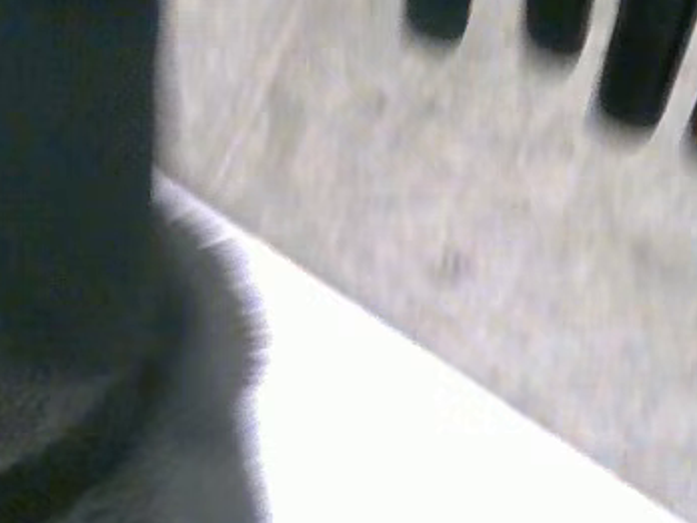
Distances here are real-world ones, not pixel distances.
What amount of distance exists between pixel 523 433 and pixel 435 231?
6.61 inches

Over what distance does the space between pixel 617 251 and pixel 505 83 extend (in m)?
0.148

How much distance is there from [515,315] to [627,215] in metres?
0.113

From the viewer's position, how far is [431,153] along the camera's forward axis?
603 millimetres

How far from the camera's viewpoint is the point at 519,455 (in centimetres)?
54.8

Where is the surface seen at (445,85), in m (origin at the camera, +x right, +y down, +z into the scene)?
(0.074, -0.132, 0.591)

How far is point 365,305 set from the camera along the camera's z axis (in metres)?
0.643

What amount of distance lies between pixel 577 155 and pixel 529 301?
0.378 ft

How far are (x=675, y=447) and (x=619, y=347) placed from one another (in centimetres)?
8.6

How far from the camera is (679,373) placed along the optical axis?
21.80 inches

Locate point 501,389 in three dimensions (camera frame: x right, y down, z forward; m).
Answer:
(0.120, 0.100, 0.610)

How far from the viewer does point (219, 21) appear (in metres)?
0.656

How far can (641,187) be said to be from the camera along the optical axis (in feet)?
1.789

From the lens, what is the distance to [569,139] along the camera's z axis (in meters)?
0.560

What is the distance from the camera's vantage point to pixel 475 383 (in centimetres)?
61.6

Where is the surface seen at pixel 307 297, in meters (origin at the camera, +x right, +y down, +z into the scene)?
(-0.031, 0.028, 0.621)

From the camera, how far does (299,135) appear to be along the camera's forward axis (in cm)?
64.5
